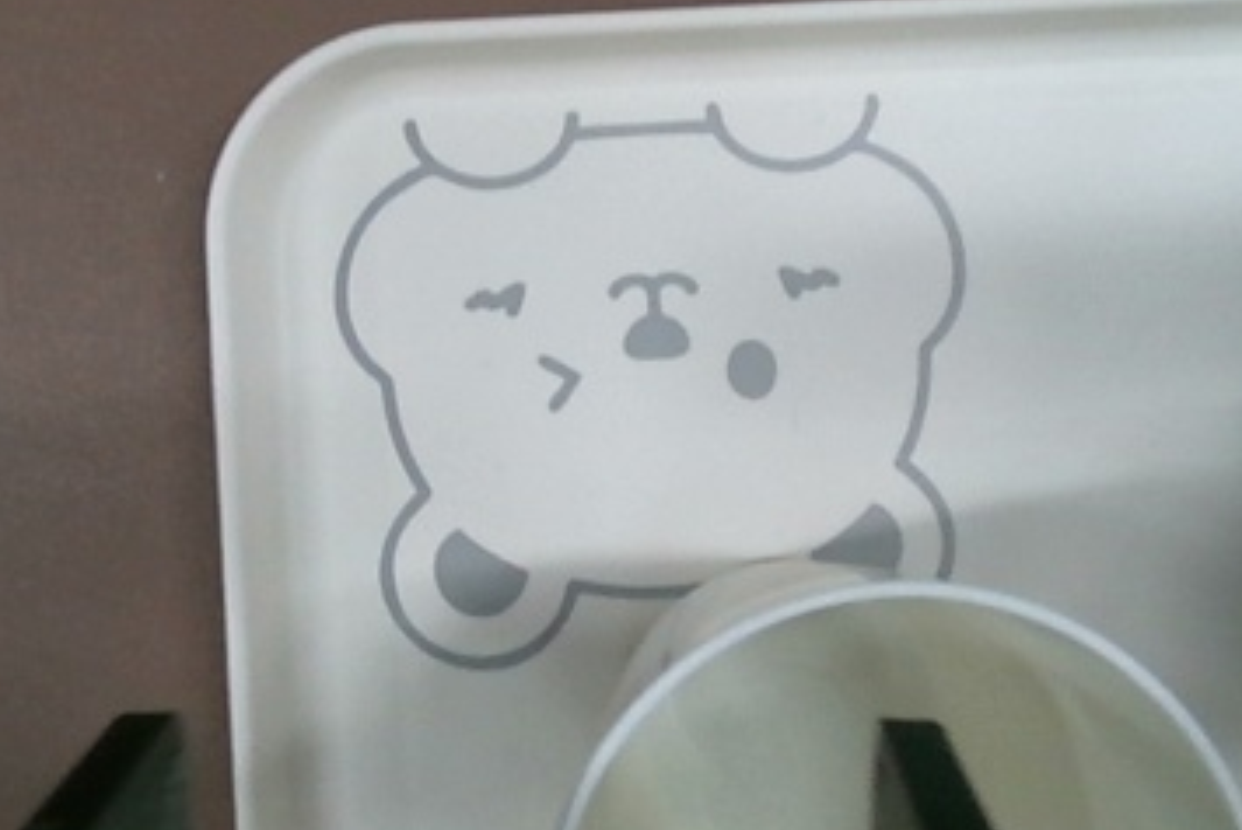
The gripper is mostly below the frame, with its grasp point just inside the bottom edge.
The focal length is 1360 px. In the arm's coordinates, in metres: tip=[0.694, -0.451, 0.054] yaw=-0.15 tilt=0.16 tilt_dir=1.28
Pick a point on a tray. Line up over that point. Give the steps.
Tray: pixel (1163, 243)
Where the gripper would land: (543, 702)
Offset right in the image ≈ 0.105 m
Offset up in the image ≈ 0.074 m
Image right, in the arm's axes = (cos(yaw), sin(yaw)) = (cos(-0.15), sin(-0.15)) = (0.989, -0.149)
Image up, in the arm's axes = (-sin(yaw), cos(yaw)) = (0.149, 0.989)
Move = offset right * image right + offset up * image up = 0.105 * (0.989, -0.149) + 0.074 * (0.149, 0.989) = (0.115, 0.058) m
Goal = tip + move = (0.694, -0.451) + (0.115, 0.058) = (0.809, -0.393) m
Length of the move = sqrt(0.115^2 + 0.058^2) = 0.129 m
Lined up before the move (within 0.02 m)? 0.129 >= 0.02, so no
